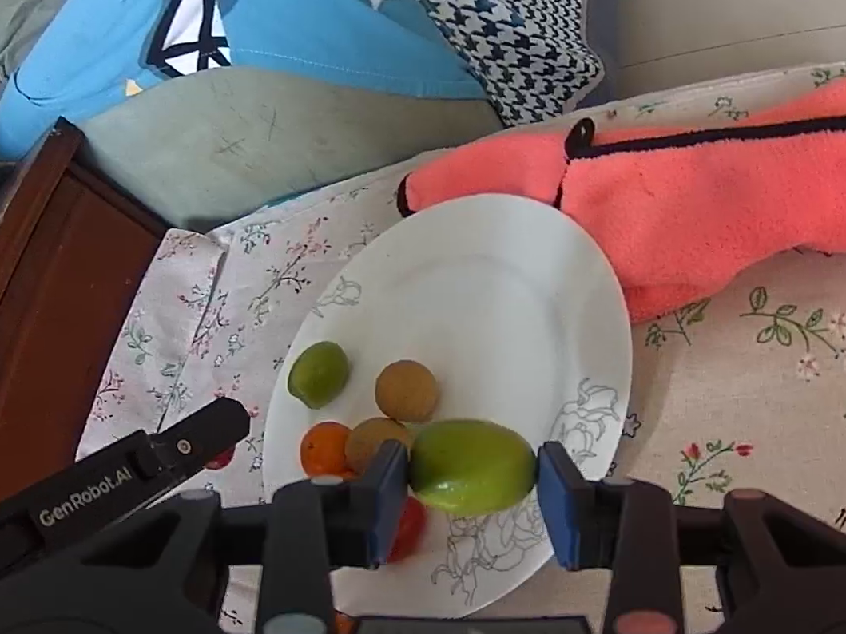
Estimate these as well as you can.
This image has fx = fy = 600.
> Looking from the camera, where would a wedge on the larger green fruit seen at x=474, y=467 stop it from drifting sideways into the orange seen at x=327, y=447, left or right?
left
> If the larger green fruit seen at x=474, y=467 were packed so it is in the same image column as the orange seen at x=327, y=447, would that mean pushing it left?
yes
